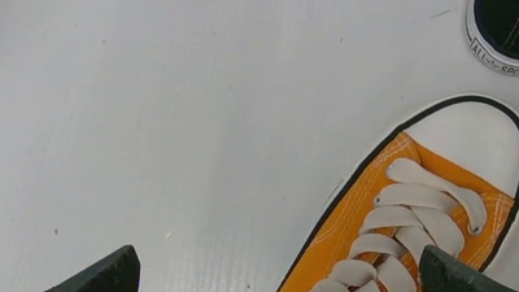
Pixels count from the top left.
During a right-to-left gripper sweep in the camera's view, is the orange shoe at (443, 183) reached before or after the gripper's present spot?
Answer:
Before.
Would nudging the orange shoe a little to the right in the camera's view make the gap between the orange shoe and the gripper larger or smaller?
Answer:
Larger.
